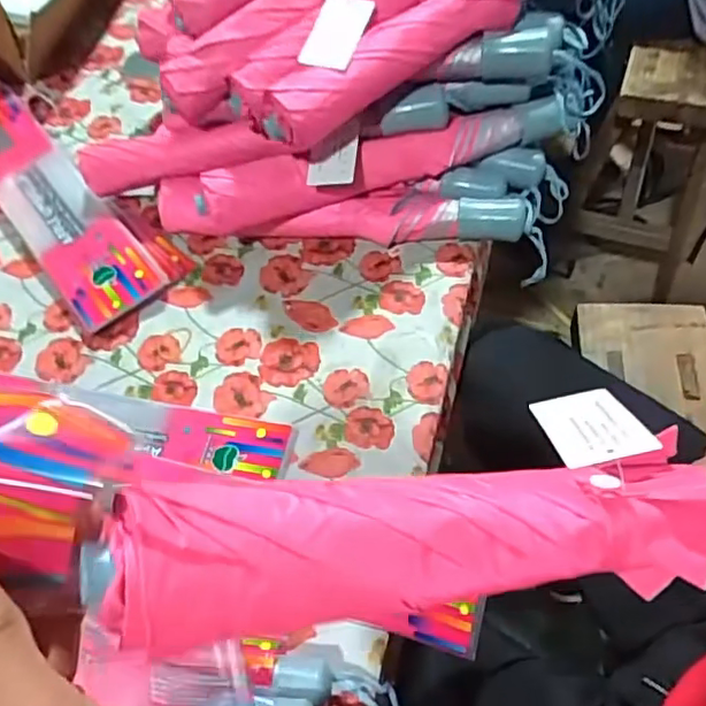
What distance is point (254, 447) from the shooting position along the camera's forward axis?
521 millimetres

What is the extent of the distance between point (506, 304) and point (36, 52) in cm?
95.4

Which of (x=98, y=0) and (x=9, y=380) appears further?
(x=98, y=0)

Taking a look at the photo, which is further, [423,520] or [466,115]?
[466,115]

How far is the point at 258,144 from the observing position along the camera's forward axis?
60.9cm

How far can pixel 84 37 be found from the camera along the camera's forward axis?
0.834 metres

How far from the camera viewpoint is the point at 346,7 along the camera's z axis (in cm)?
55.2

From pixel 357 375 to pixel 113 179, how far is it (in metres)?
0.310

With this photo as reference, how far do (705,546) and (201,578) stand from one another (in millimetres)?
206

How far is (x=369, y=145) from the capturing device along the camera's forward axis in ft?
1.942

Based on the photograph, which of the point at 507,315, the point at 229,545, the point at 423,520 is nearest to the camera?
the point at 229,545

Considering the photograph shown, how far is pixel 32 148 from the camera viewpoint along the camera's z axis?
71.9cm

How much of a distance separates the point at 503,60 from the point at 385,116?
110mm

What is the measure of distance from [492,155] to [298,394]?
0.290 metres

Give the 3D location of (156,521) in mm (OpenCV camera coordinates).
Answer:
(-54, 47, 175)

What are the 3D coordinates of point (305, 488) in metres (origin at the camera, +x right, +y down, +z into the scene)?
(-0.015, 0.044, 0.204)

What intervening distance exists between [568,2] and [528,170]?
185 mm

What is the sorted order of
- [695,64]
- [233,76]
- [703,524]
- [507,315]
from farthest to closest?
[507,315]
[695,64]
[233,76]
[703,524]

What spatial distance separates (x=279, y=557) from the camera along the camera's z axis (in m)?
0.184

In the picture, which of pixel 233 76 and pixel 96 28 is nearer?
pixel 233 76

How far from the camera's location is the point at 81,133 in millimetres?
751

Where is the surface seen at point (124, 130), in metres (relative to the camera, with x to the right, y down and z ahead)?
(-0.252, -0.242, 0.757)

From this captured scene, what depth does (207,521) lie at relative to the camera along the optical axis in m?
0.180
